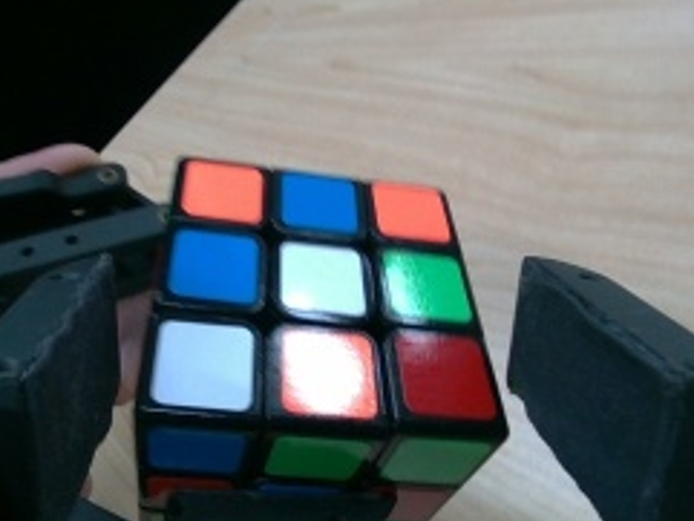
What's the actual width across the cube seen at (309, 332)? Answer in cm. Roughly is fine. I'd put it at 5 cm.
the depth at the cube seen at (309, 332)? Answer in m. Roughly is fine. Estimated at 0.10 m.
